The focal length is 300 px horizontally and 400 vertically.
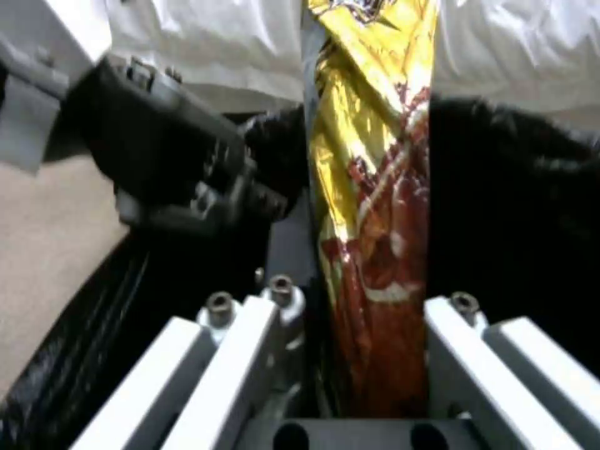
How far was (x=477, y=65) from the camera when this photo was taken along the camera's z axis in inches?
19.20

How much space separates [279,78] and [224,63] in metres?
0.097

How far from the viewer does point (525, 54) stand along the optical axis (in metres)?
0.467

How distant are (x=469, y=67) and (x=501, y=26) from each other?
59 mm

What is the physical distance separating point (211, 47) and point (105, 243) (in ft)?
0.938

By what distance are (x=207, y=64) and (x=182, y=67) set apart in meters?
0.045

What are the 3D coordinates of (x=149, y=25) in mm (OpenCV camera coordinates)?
(-249, -246, 496)

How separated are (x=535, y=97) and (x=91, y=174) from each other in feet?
2.414

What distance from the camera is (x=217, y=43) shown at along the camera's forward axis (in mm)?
506

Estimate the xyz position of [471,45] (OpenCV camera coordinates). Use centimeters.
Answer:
(27.3, -21.6, 48.3)

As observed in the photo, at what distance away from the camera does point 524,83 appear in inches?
18.94

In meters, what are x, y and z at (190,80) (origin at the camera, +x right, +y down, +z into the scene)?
(-0.196, -0.192, 0.537)

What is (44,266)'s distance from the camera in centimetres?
39.5

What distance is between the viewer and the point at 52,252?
408mm

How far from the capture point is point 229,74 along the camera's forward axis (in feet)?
1.730

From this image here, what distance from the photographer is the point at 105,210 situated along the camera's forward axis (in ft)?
1.508

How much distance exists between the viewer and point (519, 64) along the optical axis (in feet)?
1.552
